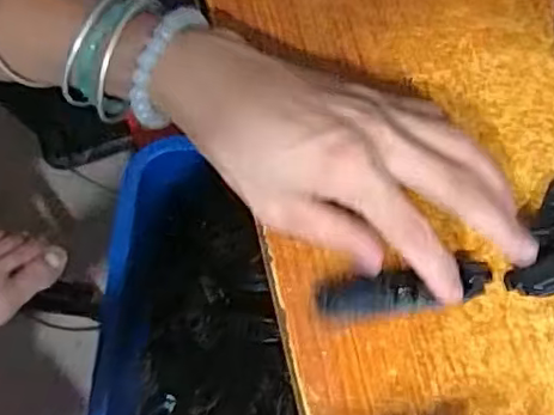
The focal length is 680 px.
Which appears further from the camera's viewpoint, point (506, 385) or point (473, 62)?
point (473, 62)

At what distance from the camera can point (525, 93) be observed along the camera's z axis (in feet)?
1.102

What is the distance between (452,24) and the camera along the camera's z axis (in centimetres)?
34.9

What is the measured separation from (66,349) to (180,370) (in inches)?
11.24

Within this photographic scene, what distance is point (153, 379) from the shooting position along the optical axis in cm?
67.2

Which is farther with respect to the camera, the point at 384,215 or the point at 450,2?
the point at 450,2

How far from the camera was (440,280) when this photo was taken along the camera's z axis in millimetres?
282

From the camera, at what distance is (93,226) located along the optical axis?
3.233 feet

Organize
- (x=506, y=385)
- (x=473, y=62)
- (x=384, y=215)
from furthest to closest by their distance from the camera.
(x=473, y=62)
(x=506, y=385)
(x=384, y=215)

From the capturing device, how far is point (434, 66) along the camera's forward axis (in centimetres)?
34.3

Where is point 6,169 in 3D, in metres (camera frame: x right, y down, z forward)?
(-0.346, -0.056, 0.961)

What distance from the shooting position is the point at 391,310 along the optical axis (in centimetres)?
31.1

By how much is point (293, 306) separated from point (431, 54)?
147 millimetres

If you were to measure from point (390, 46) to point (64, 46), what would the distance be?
0.159m

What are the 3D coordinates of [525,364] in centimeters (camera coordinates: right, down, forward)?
(11.2, 7.0, 30.2)

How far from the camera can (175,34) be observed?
0.971 ft

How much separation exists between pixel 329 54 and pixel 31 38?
0.139m

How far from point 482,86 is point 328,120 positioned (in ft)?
0.377

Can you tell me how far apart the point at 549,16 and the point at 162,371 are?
1.580 feet

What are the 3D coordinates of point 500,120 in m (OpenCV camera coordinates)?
(0.115, -0.044, 0.332)

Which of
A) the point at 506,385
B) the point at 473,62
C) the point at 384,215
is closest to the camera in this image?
the point at 384,215

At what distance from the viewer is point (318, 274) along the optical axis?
31.9 cm
